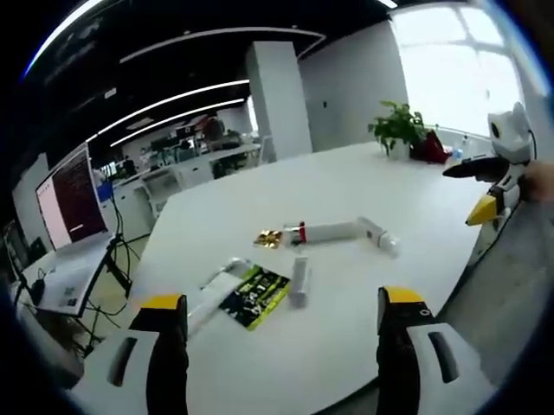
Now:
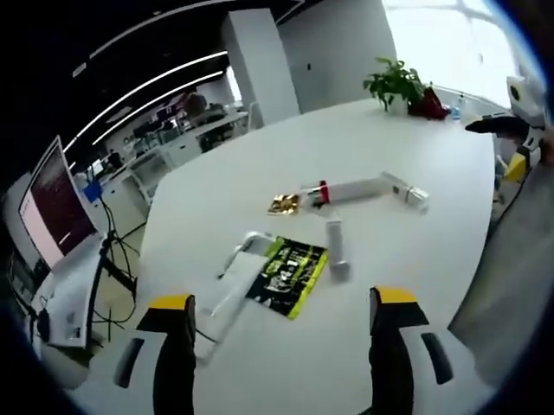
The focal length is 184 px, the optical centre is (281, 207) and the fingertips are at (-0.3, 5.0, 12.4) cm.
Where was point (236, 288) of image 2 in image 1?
[212, 299]
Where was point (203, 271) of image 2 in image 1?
[190, 281]
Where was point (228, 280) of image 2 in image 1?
[207, 292]
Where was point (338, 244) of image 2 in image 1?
[300, 277]
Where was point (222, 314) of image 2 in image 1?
[196, 316]
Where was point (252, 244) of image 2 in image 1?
[234, 267]
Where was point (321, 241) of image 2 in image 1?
[289, 273]
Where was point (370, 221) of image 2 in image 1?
[338, 261]
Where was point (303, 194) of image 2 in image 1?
[285, 231]
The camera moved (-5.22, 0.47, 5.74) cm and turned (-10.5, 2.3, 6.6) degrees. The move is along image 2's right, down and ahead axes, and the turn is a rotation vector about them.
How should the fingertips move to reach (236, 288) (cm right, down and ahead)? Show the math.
Same point in image 1: (212, 299)
Lens distortion: too large to triangulate
Estimated depth ≈ 25.8 cm
Right of the camera ≈ -6.8 cm
Down from the camera ≈ 12.5 cm
Offset = (right, down, depth) - fingertips = (-6.8, 12.5, 25.8) - (-0.3, 5.0, 12.4) = (-6.5, 7.5, 13.4) cm
Is that point where the fingertips would close? no
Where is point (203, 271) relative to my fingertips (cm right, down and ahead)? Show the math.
Same point in image 1: (190, 281)
Lens distortion: too large to triangulate
Estimated depth ≈ 30.5 cm
Right of the camera ≈ -14.3 cm
Down from the camera ≈ 11.8 cm
Offset = (right, down, depth) - fingertips = (-14.3, 11.8, 30.5) - (-0.3, 5.0, 12.4) = (-14.0, 6.8, 18.1) cm
Is that point where the fingertips would close? no
